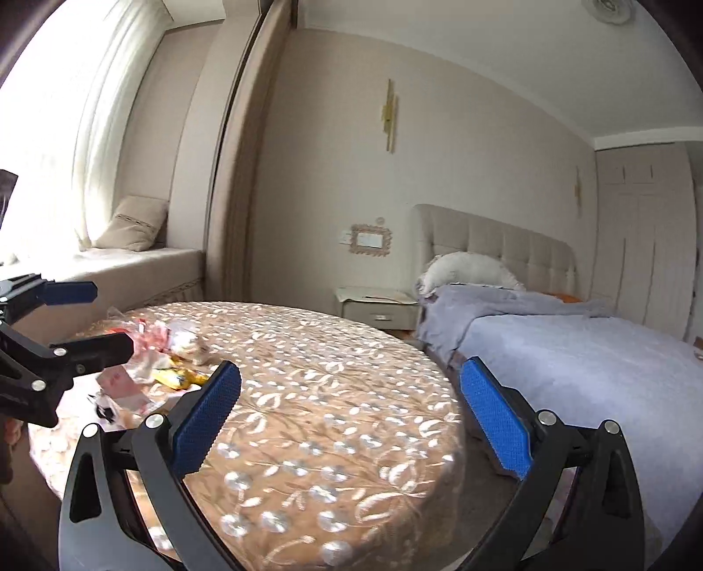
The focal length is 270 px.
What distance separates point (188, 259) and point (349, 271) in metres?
1.054

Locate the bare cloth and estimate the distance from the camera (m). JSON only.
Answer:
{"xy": [330, 395], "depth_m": 0.366}

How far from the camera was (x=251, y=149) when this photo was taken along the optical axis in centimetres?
129.6

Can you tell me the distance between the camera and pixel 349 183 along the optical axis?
170.6 cm

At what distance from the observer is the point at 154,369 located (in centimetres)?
32.6

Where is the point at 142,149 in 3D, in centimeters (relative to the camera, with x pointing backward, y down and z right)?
(-109.7, -83.2, -124.9)

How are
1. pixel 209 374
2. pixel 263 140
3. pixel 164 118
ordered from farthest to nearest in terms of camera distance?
pixel 263 140 > pixel 164 118 > pixel 209 374

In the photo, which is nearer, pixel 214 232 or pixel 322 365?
pixel 322 365

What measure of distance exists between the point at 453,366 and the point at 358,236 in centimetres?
104.2

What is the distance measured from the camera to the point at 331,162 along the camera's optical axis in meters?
1.658

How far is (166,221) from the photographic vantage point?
46.84 inches

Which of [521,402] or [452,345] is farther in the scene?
[452,345]

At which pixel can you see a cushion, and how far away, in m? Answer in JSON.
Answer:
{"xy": [131, 229], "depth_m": 1.011}

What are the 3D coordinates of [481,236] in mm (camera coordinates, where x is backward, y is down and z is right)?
(-1821, -383, 971)

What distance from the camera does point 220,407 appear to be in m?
0.088

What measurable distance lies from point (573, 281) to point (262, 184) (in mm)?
2904

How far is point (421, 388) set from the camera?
405mm

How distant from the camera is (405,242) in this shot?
1837 mm

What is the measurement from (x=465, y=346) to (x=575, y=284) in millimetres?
2132
